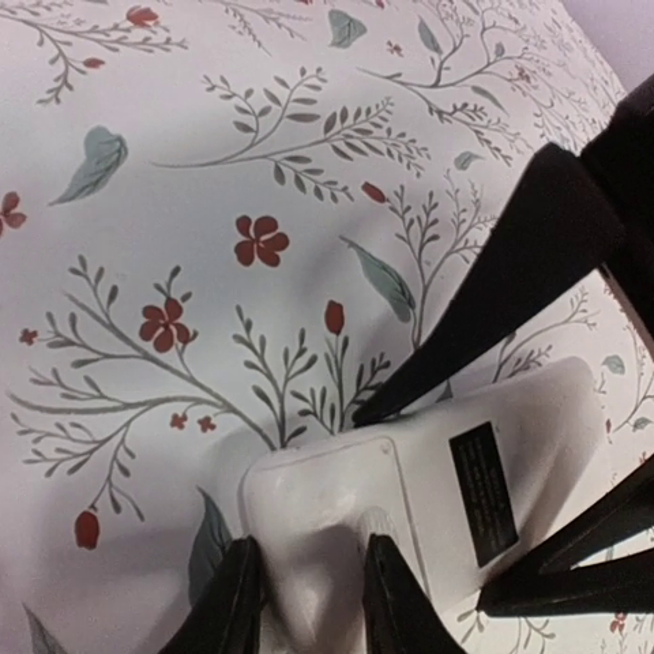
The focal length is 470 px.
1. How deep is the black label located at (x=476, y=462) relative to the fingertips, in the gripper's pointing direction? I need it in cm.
2.5 cm.
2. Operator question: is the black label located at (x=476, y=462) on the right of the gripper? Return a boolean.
True
